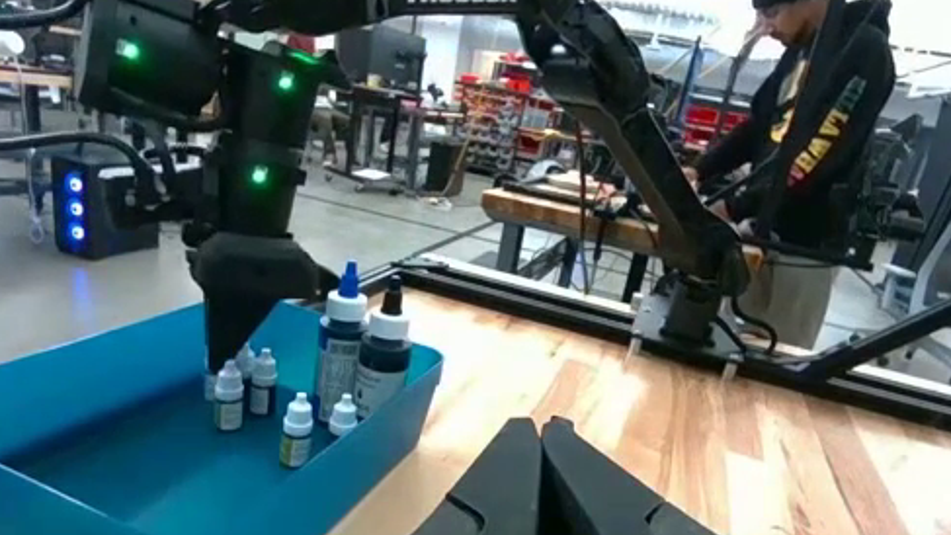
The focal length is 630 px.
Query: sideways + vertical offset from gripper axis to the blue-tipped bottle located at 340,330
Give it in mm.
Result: 111 mm to the left, then 84 mm down
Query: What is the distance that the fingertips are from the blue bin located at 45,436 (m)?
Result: about 0.379 m
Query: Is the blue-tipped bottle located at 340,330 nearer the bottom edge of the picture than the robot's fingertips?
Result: no
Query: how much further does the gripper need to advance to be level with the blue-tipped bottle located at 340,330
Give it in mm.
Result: about 311 mm
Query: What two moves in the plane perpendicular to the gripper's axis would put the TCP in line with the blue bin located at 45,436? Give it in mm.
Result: 273 mm to the left, then 123 mm down
